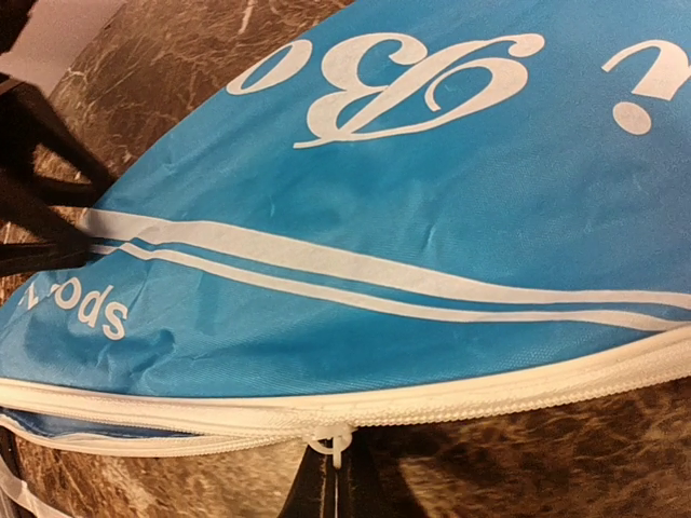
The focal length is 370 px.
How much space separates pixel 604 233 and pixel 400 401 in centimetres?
6.2

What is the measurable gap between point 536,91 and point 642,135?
3.4 cm

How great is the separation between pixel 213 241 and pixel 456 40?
0.337ft

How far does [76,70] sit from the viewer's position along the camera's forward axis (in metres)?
0.344

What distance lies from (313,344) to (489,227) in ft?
0.170

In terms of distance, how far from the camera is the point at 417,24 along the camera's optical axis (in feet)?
0.354

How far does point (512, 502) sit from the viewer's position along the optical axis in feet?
0.247

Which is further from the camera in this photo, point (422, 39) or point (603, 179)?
point (422, 39)

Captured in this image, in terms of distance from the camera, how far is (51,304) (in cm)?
13.5

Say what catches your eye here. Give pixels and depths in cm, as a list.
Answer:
- zip (486,394): 7.1 cm

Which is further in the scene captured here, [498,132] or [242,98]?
[242,98]

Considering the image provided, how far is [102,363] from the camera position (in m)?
0.115

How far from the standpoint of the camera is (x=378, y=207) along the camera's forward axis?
0.314ft

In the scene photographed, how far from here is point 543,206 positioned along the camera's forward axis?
0.079 meters

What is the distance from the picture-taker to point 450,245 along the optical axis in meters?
0.085

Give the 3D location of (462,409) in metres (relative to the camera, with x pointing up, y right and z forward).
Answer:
(-0.033, 0.028, 0.073)

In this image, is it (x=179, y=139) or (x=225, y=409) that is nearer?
(x=225, y=409)

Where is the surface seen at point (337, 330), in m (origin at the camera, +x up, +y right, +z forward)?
(-0.017, 0.000, 0.090)
